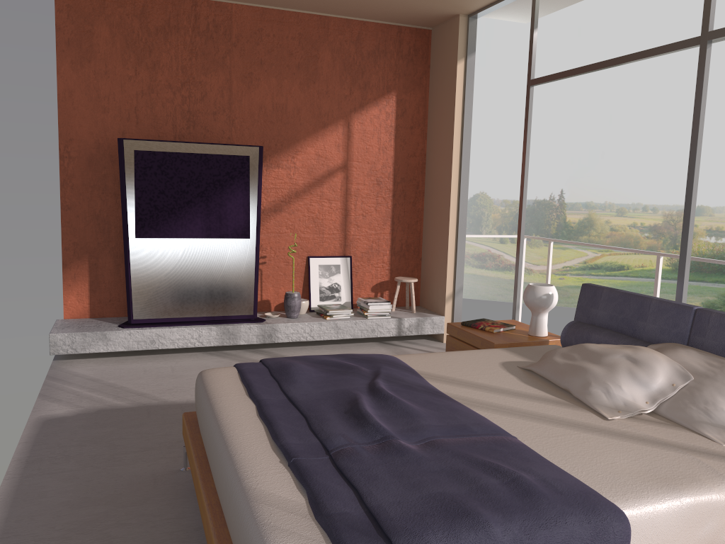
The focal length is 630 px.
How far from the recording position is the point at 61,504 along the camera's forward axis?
2898mm

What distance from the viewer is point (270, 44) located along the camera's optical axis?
589 centimetres

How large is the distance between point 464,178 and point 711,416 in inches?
154

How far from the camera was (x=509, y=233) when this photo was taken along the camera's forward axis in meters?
22.5

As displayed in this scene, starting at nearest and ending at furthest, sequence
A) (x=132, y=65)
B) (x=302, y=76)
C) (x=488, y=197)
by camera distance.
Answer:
(x=132, y=65) → (x=302, y=76) → (x=488, y=197)

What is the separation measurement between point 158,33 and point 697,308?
4.80 m

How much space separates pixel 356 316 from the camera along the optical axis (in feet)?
20.1

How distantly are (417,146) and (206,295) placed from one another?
2.67 metres

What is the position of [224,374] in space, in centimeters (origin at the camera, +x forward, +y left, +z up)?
(308, 68, -50)

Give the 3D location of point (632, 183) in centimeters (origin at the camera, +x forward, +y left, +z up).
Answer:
(2104, -905, 298)

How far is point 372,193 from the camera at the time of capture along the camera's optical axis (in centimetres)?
643

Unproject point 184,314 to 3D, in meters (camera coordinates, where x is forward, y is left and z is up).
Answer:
(5.46, 1.55, -0.37)

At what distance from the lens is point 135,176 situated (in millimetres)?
5244

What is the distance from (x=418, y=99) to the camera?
6478mm

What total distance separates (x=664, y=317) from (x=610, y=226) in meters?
19.5

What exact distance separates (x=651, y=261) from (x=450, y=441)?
21080 mm

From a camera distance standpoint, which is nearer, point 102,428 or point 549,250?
point 102,428

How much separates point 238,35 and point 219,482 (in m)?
4.65

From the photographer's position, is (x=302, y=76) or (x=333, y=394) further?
(x=302, y=76)

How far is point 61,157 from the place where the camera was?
17.7 feet

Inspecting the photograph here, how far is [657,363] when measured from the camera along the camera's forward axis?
2792 millimetres

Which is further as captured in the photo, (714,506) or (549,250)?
(549,250)

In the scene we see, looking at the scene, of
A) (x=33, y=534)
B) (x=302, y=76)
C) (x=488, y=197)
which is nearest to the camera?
(x=33, y=534)
